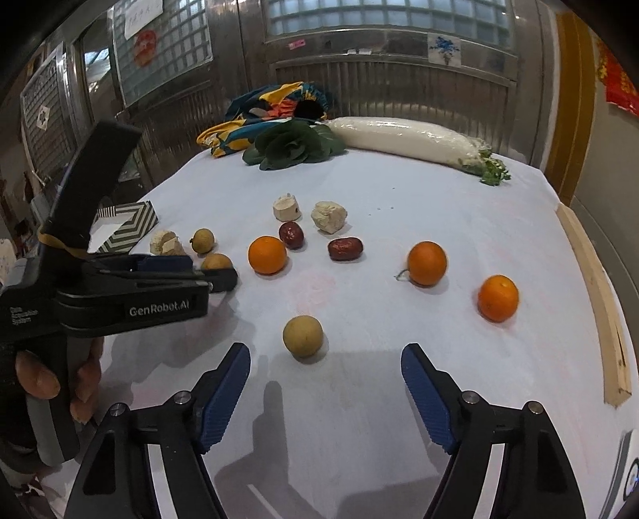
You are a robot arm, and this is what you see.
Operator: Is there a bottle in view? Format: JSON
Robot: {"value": false}
Operator: please estimate depth for point (376, 330)
Measure in metres. No need to be exact. Format: JSON
Robot: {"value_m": 0.16}
Operator: Depth of point (200, 464) from the viewer, in metres? No need to be exact. Format: JSON
Robot: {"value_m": 0.05}
